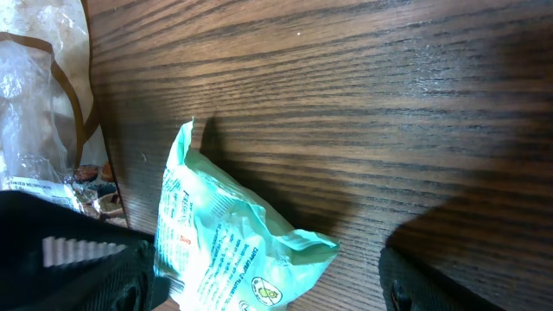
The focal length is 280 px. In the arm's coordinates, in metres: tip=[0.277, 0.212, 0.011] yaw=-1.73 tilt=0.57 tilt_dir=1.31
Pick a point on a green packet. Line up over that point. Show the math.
Green packet: at (243, 263)
Going straight down, the gripper lands at: (273, 257)
Gap right in the image ≈ -0.012 m
Gap up in the image ≈ -0.007 m
Image right, in the arm's axes = (cos(yaw), sin(yaw)) = (cos(-1.73), sin(-1.73)) = (-0.159, -0.987)
Image up, in the arm's axes = (-sin(yaw), cos(yaw)) = (0.987, -0.159)
Move = gap right × image right + gap up × image up = -0.012 × (-0.159, -0.987) + (-0.007) × (0.987, -0.159) = (-0.005, 0.013) m
Goal = tip + move = (0.277, 0.212) + (-0.005, 0.013) = (0.272, 0.225) m
Length of the move = √((-0.005)² + 0.013²) = 0.014 m
Lined up to begin with (within 0.02 m)? 0.014 < 0.02, so yes
